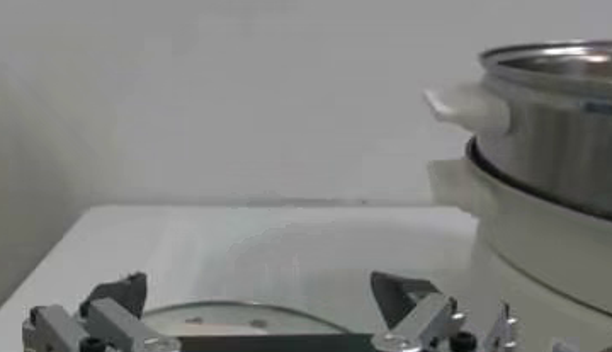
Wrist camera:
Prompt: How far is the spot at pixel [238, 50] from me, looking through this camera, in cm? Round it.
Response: 68 cm.

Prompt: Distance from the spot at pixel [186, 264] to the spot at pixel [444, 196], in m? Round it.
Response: 0.29 m.

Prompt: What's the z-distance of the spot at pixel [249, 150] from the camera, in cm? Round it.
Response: 73 cm.

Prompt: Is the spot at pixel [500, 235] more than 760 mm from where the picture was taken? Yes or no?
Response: No.

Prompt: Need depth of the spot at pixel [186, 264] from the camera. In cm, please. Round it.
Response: 58 cm.

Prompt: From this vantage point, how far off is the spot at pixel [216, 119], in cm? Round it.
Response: 71 cm.

